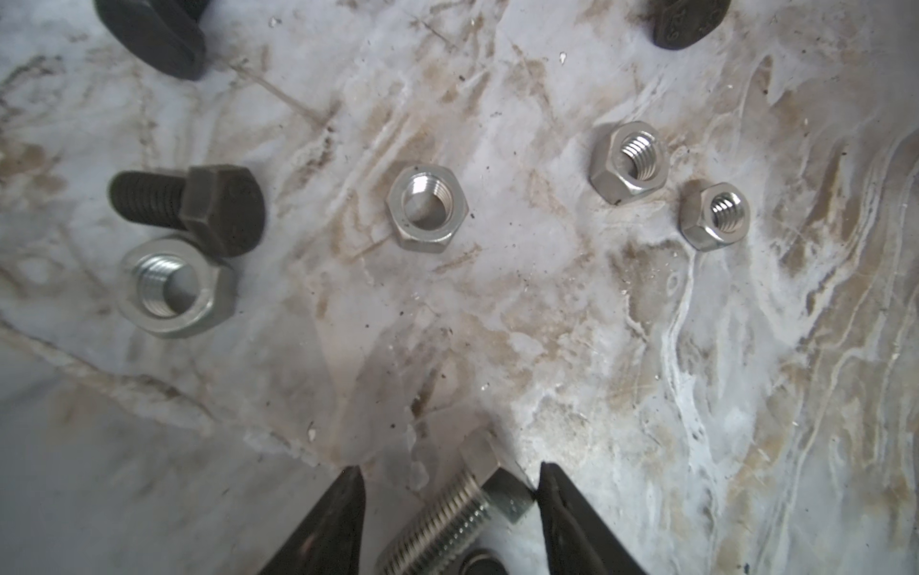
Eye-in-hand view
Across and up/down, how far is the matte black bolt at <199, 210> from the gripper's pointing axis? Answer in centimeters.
left 6.3 centimeters, then up 7.0 centimeters
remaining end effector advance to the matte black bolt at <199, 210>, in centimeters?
1.8 centimeters
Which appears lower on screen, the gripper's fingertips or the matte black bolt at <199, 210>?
the gripper's fingertips
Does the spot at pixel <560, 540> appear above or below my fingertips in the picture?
below
